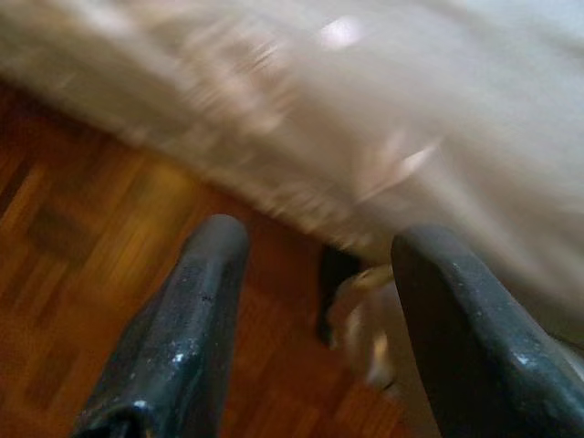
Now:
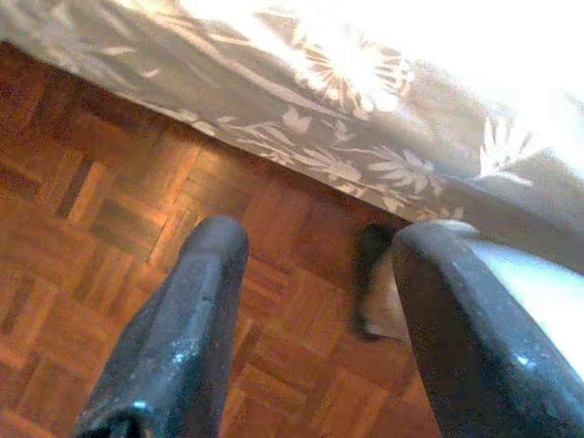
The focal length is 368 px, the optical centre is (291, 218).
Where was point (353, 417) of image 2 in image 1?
out of view
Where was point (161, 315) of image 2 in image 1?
on the gripper
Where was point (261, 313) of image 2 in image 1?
hidden
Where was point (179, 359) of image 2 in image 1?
on the gripper
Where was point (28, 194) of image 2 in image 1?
out of view
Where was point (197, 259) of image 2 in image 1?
on the gripper
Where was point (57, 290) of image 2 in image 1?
out of view
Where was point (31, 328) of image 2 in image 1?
out of view
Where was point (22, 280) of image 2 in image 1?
out of view
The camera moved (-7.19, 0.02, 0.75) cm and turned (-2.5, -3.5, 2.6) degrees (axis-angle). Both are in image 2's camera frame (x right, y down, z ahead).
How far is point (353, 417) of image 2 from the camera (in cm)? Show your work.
In image 1: out of view, so can't triangulate
Depth ~ 69.7 cm
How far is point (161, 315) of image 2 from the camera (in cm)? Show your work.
In image 1: it moves with the camera, so can't triangulate
Depth ~ 6.0 cm
